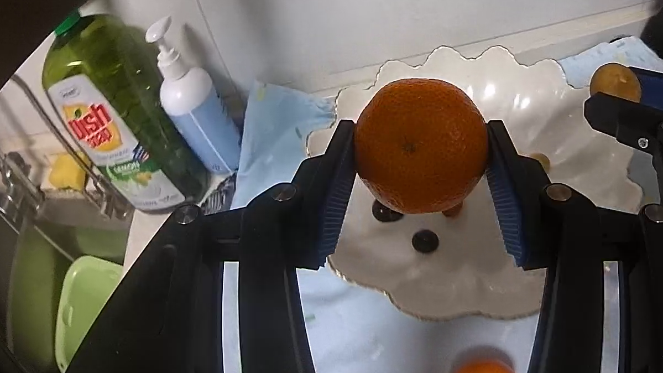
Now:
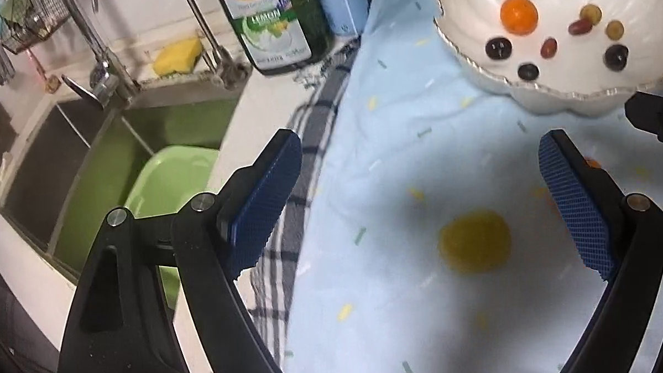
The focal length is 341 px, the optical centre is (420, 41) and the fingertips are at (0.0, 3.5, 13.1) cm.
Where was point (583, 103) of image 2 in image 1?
[496, 303]
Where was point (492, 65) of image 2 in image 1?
[381, 229]
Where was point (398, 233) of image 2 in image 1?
out of view
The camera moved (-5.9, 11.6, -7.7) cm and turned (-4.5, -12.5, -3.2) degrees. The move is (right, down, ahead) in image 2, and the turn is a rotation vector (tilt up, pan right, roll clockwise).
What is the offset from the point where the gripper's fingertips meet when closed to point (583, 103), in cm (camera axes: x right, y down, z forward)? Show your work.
Match in image 1: (496, 303)
Lens distortion: too large to triangulate
Estimated depth ≈ 24.3 cm
Right of the camera ≈ 12.9 cm
Down from the camera ≈ 4.9 cm
Offset = (right, down, depth) − fingertips = (12.9, 4.9, 24.3) − (0.0, 3.5, 13.1) = (12.9, 1.4, 11.2) cm
Between the fingers? no
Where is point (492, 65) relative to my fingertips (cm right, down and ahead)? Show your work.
Match in image 1: (381, 229)
Lens distortion: too large to triangulate
Estimated depth ≈ 35.2 cm
Right of the camera ≈ 7.6 cm
Down from the camera ≈ 2.5 cm
Offset = (right, down, depth) − fingertips = (7.6, 2.5, 35.2) − (0.0, 3.5, 13.1) = (7.6, -1.0, 22.1) cm
Between the fingers? no
